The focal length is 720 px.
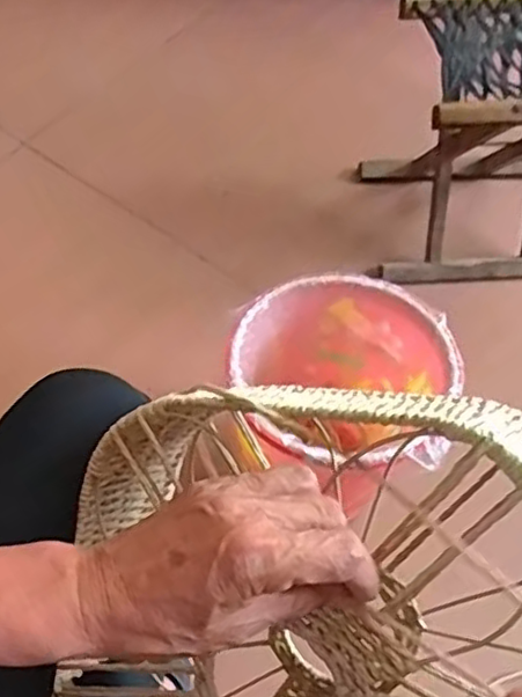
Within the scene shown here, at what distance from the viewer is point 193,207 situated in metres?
1.315

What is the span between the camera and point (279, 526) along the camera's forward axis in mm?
330

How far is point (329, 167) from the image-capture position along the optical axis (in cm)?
135.2

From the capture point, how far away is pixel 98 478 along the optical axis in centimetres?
45.6

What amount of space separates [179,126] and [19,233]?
1.121 feet

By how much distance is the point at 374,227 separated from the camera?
1.319 meters

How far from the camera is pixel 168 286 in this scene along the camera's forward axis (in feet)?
4.132

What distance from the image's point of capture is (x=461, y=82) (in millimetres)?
1093

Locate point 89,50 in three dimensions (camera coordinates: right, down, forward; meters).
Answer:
(-0.366, -0.591, 1.618)

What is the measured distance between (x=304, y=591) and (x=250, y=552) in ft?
0.186

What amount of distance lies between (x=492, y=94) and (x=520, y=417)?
70.2 cm

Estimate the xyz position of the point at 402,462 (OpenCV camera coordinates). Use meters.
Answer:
(0.139, 0.121, 0.753)

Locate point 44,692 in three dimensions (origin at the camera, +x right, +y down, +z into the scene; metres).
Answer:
(-0.153, 0.244, 0.463)

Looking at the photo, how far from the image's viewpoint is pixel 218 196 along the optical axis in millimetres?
1322

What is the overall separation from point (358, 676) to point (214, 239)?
3.277ft

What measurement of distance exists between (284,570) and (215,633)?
0.159 feet

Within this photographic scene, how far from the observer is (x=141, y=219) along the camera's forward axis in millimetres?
1306
